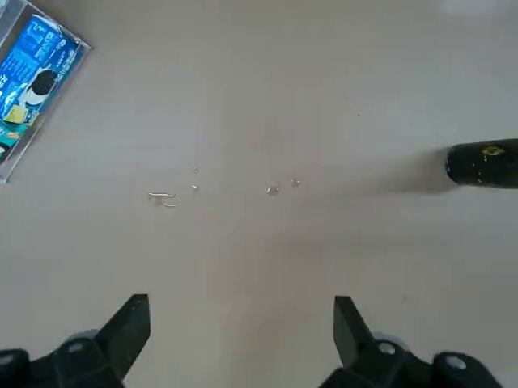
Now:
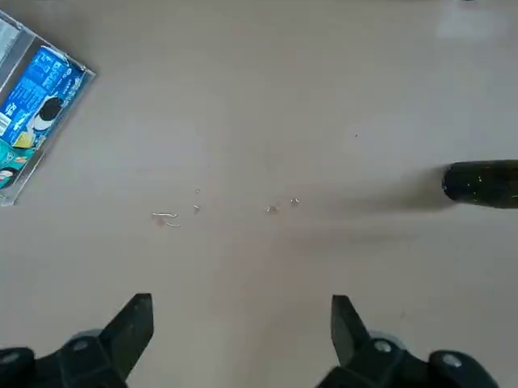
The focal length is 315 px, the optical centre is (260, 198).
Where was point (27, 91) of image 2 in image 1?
[19, 63]
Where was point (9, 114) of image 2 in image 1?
[0, 86]
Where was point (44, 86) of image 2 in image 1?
[36, 57]
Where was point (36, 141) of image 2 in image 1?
[28, 117]
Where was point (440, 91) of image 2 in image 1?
[445, 71]
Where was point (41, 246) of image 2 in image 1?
[35, 226]
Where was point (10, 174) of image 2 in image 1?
[3, 150]
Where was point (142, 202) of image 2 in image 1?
[139, 181]
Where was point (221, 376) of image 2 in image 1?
[219, 359]
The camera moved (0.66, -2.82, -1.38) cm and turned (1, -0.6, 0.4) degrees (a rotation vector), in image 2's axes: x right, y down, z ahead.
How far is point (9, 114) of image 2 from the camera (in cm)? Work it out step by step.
In image 1: (0, 86)
Lens distortion: small
Corrected for the turn = (0, 86) rotated by (-1, 0.6, -0.4) degrees = (6, 95)
Shift in y = 95 − 114 = -19 px
Pixels from centre = 95 − 198 = -103 px
Depth = (focal length × move down − pixels from centre × move ahead) / shift = (315 × (-2.82) − (-103) × (-1.38)) / (-19) = (-888.3 − 142.14) / (-19) = -1030.44 / (-19) = 54.2 cm
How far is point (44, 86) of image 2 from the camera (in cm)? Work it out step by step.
In image 1: (36, 57)
Lens distortion: small
Corrected for the turn = (36, 57) rotated by (-1, 0.6, -0.4) degrees = (42, 66)
Shift in y = 66 − 86 = -20 px
Pixels from centre = 66 − 198 = -132 px
Depth = (focal length × move down − pixels from centre × move ahead) / shift = (315 × (-2.82) − (-132) × (-1.38)) / (-20) = (-888.3 − 182.16) / (-20) = -1070.46 / (-20) = 53.5 cm
